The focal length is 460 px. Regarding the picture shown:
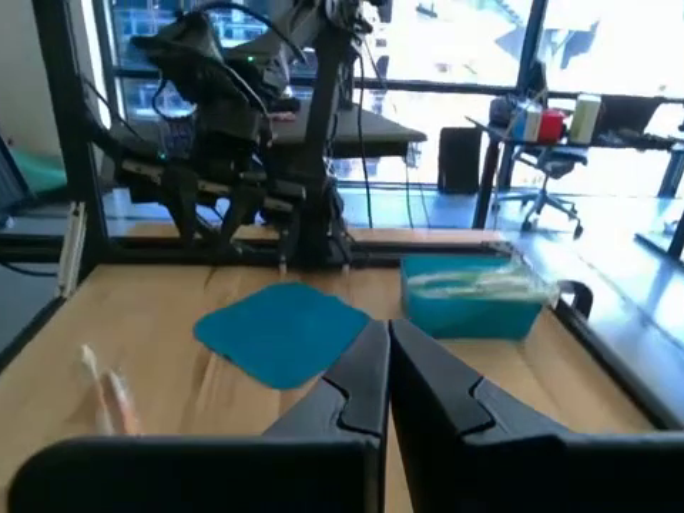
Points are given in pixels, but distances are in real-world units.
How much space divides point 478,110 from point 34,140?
3268mm

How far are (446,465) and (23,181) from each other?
12.110ft

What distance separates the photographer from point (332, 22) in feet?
2.191

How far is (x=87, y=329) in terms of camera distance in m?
0.602

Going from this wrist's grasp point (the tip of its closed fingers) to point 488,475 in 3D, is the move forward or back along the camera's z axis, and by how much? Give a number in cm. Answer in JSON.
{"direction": "back", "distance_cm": 6.0}

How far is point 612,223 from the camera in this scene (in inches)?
142.17

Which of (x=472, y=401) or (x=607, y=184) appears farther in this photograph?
(x=607, y=184)

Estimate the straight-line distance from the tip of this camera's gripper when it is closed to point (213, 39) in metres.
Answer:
0.440

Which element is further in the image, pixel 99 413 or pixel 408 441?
pixel 99 413

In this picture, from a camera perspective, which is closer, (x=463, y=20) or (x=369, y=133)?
(x=369, y=133)

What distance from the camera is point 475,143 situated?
350.2 centimetres

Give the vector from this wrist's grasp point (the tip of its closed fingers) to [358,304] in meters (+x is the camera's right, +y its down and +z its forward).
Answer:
(0.013, 0.053, 0.589)

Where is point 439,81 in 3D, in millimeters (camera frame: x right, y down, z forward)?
(760, -1356, 3572)

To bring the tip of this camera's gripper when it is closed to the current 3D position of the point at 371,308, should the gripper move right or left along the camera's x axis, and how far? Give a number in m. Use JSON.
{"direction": "right", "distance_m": 0.031}

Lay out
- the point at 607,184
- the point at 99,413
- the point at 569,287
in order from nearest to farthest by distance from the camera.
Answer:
the point at 99,413 → the point at 569,287 → the point at 607,184

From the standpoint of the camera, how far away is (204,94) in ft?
1.502

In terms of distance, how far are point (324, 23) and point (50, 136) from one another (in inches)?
129.90

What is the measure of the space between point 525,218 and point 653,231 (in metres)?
0.963

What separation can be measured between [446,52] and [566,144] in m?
1.559

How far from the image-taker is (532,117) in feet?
7.482

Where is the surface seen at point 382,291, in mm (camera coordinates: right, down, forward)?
(65, 56, 738)

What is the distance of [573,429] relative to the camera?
0.488 m

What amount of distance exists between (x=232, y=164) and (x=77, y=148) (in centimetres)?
35.8

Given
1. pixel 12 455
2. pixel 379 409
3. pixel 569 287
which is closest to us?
pixel 379 409

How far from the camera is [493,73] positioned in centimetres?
355.7

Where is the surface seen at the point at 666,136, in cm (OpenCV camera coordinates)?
(178.0, -66.2, 248.4)

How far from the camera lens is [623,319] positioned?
92.64 inches
